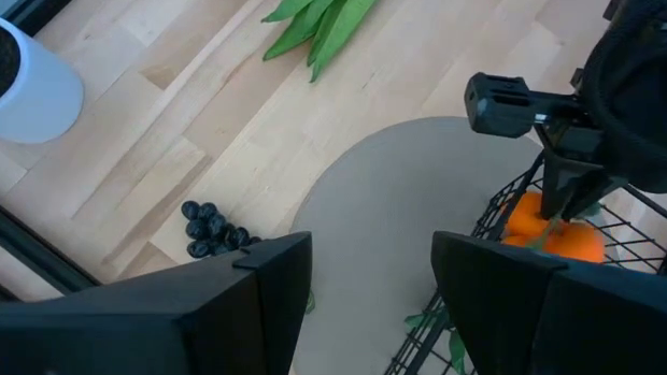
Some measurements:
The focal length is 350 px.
How far does the grey round mat located at (400, 200) lie from the point of view of this shot in centimeters?
Answer:
38.3 centimetres
How far off is pixel (299, 358) from whoever took this picture in centimeters?
Answer:
34.5 centimetres
How far does the camera sit from pixel (253, 155) in centimeters?
Answer:
37.7 centimetres
Estimate how far from the lens pixel (155, 231) is. In centimeters, please.
Answer:
35.4 centimetres
